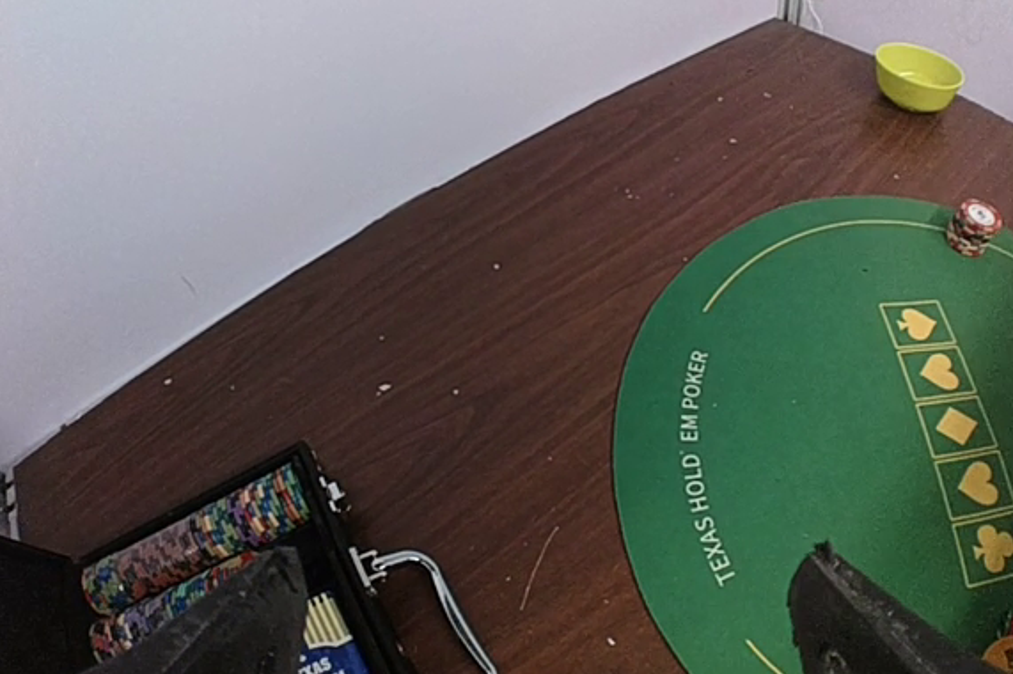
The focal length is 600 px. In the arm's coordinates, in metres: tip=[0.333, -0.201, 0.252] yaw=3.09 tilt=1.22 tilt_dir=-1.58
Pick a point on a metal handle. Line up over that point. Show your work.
Metal handle: pixel (380, 563)
Spot straight below the gripper: below the picture
Error right in the picture ~ -0.125 m
Error up in the picture ~ 0.076 m
Picture right, in the arm's axes = (cos(yaw), sin(yaw)) = (cos(3.09), sin(3.09)) = (-0.999, 0.052)
Picture up, in the arm's axes = (-sin(yaw), cos(yaw)) = (-0.052, -0.999)
Move = error right * picture right + error up * picture up = -0.125 * (-0.999, 0.052) + 0.076 * (-0.052, -0.999) = (0.121, -0.082) m
New position = tip + move = (0.333, -0.201) + (0.121, -0.082) = (0.454, -0.283) m
Length of the move = sqrt(0.121**2 + (-0.082)**2) = 0.146 m
Lined up already (within 0.02 m)? 0.146 >= 0.02, so no
